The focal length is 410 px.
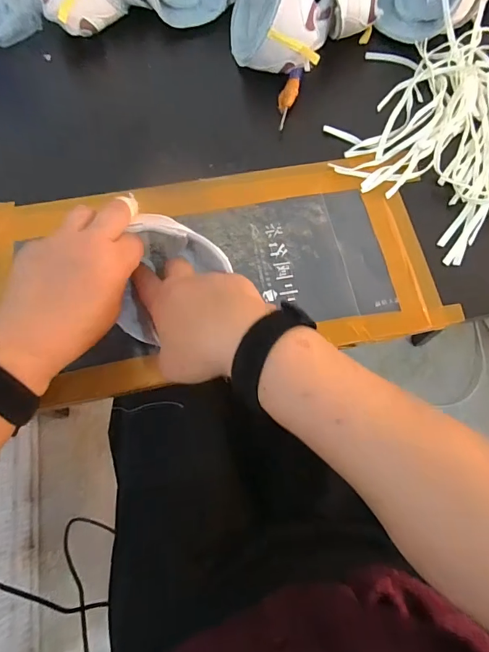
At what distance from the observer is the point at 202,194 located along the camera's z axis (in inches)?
16.25

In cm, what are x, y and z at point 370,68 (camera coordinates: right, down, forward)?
(17.3, -35.3, 52.0)

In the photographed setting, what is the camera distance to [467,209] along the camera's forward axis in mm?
404

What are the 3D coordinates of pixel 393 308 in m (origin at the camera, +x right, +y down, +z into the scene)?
(0.139, -0.017, 0.372)

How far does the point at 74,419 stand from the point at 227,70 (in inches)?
35.33

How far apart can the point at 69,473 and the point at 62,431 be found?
103mm

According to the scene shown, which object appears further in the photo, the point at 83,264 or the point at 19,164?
the point at 19,164

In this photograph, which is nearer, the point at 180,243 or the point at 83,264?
the point at 83,264

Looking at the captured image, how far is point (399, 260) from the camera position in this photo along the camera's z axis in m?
0.389

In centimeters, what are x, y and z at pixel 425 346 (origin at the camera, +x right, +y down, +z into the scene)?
(50.7, 5.4, 111.9)

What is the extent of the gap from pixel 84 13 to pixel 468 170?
0.487 metres

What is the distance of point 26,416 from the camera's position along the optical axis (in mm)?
292

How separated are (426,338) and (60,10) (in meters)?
1.061

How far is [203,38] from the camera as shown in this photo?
1.709 feet

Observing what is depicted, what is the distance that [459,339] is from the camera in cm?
112.8

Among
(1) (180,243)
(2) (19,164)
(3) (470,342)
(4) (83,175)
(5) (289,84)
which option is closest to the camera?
(1) (180,243)

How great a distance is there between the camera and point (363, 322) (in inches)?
14.52

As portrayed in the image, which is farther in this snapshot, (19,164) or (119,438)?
(19,164)

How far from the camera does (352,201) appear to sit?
1.359 ft

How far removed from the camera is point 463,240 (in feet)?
1.282

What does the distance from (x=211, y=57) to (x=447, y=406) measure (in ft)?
3.293

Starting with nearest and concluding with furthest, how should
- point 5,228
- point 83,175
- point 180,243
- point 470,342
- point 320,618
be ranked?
point 320,618 < point 180,243 < point 5,228 < point 83,175 < point 470,342

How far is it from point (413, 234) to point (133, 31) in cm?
46.2
